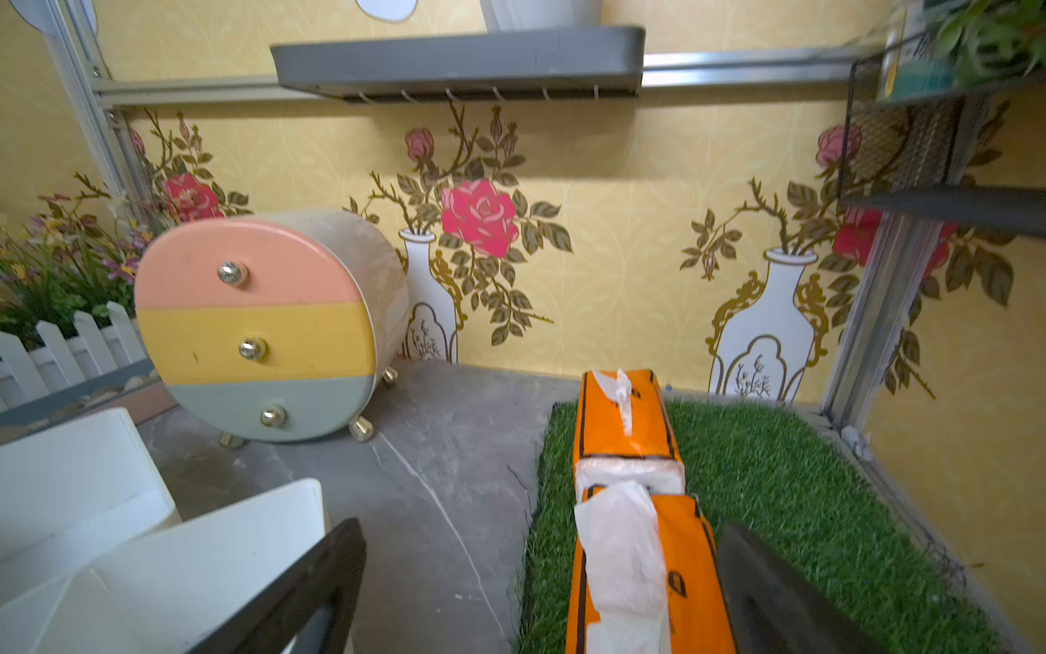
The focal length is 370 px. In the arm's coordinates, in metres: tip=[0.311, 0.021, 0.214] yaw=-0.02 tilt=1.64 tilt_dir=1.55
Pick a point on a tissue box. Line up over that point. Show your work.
Tissue box: at (612, 457)
Where the gripper would land: below the picture
Gap right in the picture ~ 0.071 m
Gap up in the picture ~ 0.184 m
Picture right, in the arm's axes = (cos(yaw), sin(yaw)) = (cos(-0.02), sin(-0.02)) = (1.000, -0.020)
Picture up, in the arm's axes = (-sin(yaw), cos(yaw)) = (0.020, 1.000)
Move = gap right * picture right + gap up * picture up = 0.071 * (1.000, -0.020) + 0.184 * (0.020, 1.000) = (0.075, 0.183) m
Target = tip + move = (0.311, 0.021) + (0.075, 0.183) = (0.386, 0.204) m
Distance to move = sqrt(0.075**2 + 0.183**2) = 0.198 m
Lined up before the move (within 0.02 m)? 0.198 >= 0.02, so no
